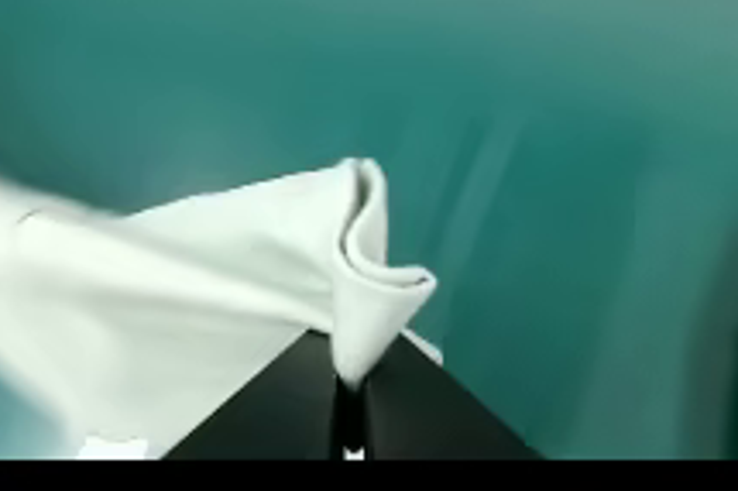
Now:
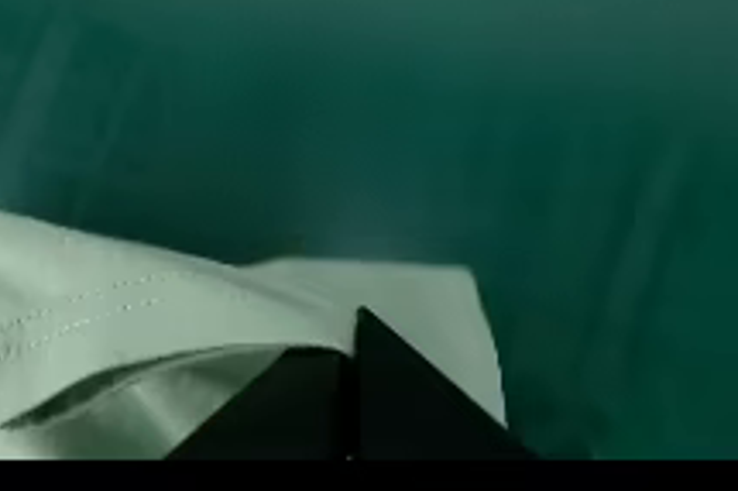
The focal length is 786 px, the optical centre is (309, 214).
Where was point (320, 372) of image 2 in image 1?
on the gripper
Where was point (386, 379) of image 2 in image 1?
on the gripper
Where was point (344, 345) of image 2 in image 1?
on the gripper
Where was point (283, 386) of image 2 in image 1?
on the gripper
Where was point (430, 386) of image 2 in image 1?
on the gripper
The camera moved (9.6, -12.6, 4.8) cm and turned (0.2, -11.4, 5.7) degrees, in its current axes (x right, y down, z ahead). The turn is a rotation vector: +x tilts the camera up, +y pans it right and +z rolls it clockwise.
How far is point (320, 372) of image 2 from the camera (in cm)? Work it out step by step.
Same point in image 1: it moves with the camera, so can't triangulate
Depth ≈ 13.2 cm
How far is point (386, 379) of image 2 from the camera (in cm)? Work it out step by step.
Same point in image 1: it moves with the camera, so can't triangulate
Depth ≈ 12.8 cm
